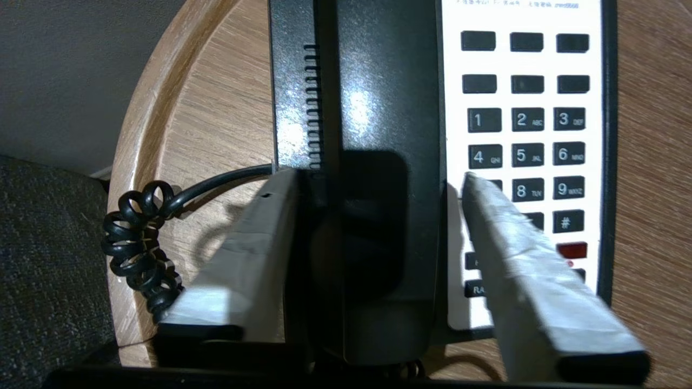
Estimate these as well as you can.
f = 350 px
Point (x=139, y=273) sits 6 inches from the camera.
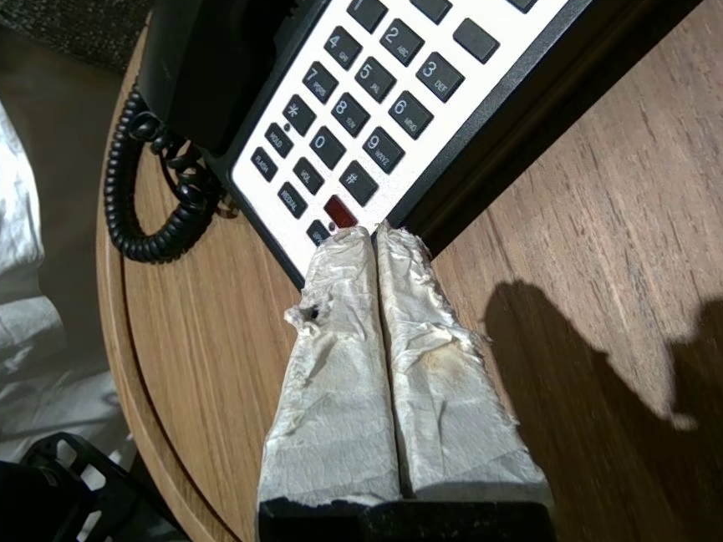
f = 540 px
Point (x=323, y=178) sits 8 inches from the camera.
